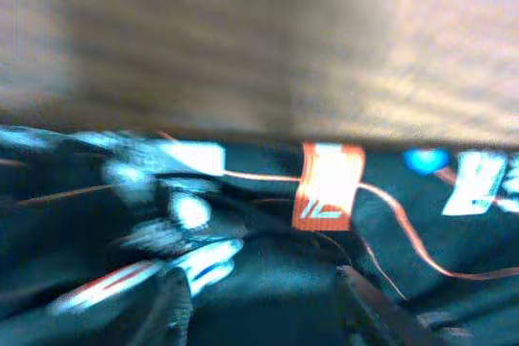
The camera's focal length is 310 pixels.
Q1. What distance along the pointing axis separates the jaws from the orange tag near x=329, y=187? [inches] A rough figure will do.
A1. 2

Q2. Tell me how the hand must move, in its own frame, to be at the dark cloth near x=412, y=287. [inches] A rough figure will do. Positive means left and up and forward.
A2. (-3, -2, 2)

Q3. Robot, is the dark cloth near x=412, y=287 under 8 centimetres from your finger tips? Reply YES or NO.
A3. NO.

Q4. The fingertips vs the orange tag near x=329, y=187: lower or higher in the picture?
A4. Lower.

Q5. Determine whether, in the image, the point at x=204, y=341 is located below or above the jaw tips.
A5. Below.

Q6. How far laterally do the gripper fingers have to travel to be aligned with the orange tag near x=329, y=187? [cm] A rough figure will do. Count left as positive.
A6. -3

